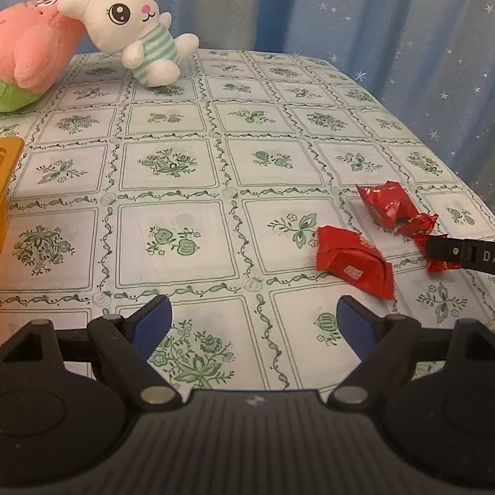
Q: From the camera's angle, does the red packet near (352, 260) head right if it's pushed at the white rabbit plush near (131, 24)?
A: no
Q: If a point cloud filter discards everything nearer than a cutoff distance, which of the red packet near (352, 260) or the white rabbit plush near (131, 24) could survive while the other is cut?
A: the white rabbit plush
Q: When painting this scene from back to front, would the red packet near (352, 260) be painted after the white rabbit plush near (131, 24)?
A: yes
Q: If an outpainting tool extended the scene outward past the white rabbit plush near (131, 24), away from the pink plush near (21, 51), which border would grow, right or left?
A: right
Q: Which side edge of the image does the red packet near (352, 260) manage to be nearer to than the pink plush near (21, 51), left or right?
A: right
